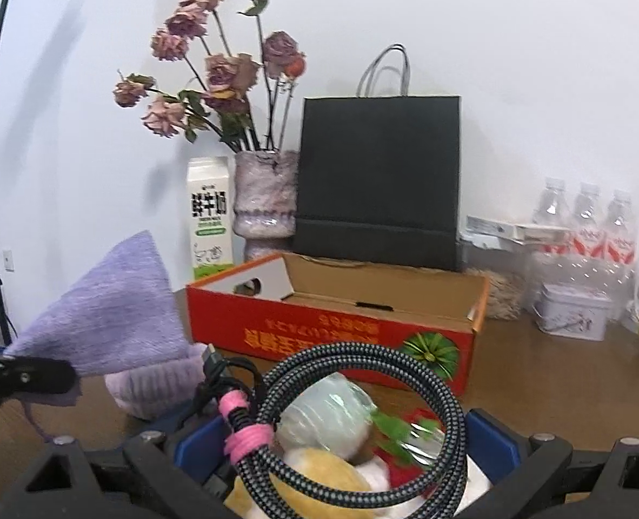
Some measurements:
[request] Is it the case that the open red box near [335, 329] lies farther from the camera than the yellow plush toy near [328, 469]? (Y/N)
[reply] Y
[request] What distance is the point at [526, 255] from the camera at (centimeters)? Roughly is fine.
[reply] Estimated at 53 cm.
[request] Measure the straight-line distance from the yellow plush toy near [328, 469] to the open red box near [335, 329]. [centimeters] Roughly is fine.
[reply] Estimated: 20 cm.
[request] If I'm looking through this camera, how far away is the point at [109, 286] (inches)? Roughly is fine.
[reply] 9 in or so.
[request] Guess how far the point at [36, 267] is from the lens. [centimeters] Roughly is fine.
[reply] Close to 119 cm.
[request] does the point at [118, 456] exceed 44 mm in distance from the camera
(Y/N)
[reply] Y
